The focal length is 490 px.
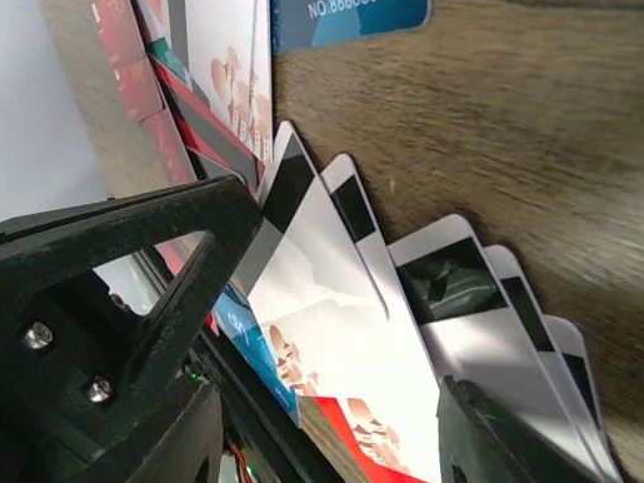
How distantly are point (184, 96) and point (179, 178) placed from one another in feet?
0.173

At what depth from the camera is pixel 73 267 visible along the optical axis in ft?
0.391

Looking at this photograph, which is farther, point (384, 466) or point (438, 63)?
point (384, 466)

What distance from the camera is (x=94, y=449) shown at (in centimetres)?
12.7

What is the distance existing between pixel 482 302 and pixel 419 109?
1.33 inches

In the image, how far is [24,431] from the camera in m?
0.121

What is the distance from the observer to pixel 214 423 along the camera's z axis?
98 millimetres

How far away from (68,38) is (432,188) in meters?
0.348

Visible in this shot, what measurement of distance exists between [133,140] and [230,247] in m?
0.179

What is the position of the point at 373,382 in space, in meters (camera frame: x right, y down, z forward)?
(0.013, 0.037, 0.128)

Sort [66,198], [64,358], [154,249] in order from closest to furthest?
1. [64,358]
2. [154,249]
3. [66,198]

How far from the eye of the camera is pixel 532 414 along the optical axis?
0.084 m

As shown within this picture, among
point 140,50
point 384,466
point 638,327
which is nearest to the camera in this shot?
point 638,327

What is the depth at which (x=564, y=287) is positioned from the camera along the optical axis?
0.226 ft

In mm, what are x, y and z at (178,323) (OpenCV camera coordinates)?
(-39, 22, 134)

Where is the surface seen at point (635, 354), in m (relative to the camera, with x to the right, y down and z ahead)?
(0.041, 0.015, 0.064)

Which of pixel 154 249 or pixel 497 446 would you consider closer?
pixel 497 446

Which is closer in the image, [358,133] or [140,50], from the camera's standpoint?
[358,133]

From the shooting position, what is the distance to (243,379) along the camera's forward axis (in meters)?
0.280

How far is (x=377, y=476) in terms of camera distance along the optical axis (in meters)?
0.155

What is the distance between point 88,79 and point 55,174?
21.5 cm

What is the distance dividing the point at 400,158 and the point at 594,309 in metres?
0.040

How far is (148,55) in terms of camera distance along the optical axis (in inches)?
7.52
